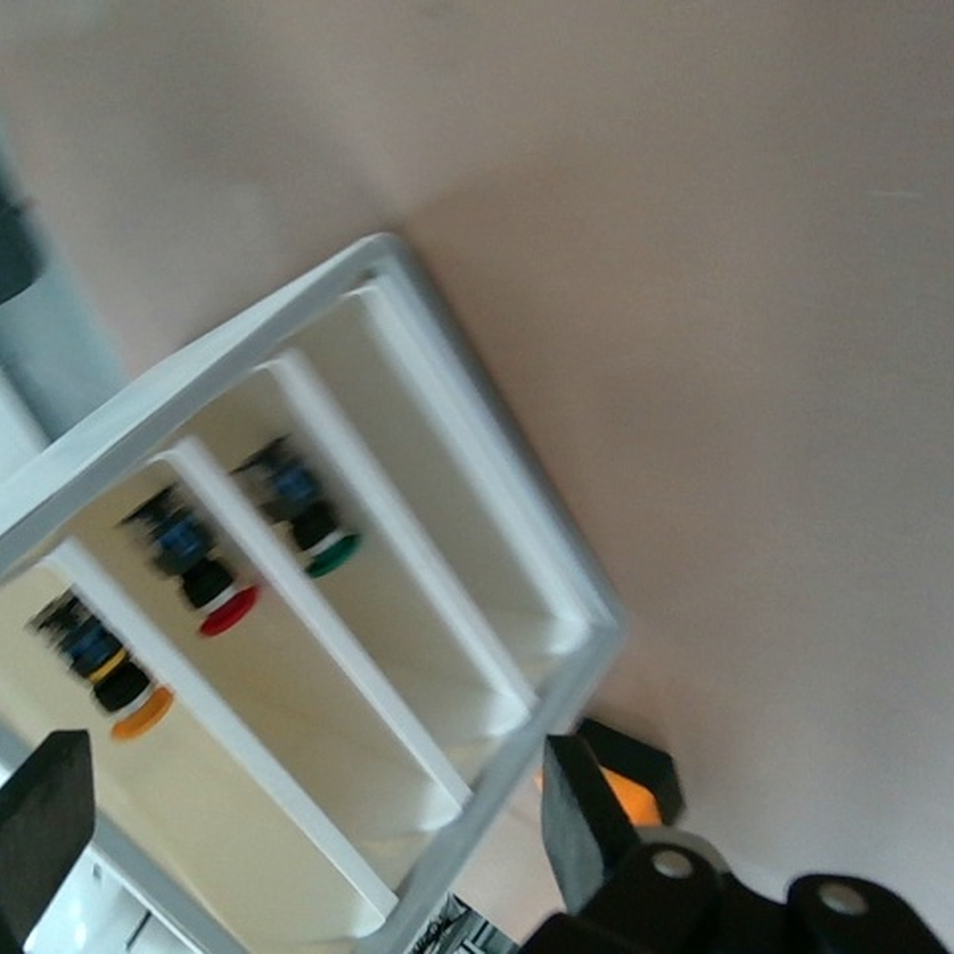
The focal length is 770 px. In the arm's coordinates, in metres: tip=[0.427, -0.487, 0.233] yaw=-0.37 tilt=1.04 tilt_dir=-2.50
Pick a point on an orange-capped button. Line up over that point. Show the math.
Orange-capped button: pixel (116, 686)
Where the gripper would land: (782, 259)
Error right in the image ≈ -0.156 m
Error up in the image ≈ -0.193 m
Image right, in the arm's axes = (cos(yaw), sin(yaw)) = (cos(-0.37), sin(-0.37)) = (0.932, -0.362)
Image up, in the arm's axes = (-sin(yaw), cos(yaw)) = (0.362, 0.932)
Move = error right × image right + error up × image up = -0.156 × (0.932, -0.362) + (-0.193) × (0.362, 0.932) = (-0.215, -0.123) m
Target = tip + move = (0.427, -0.487) + (-0.215, -0.123) = (0.212, -0.610) m
Distance to move = √((-0.215)² + (-0.123)²) = 0.248 m
Lined up before the move (within 0.02 m)? 0.248 ≥ 0.02, so no
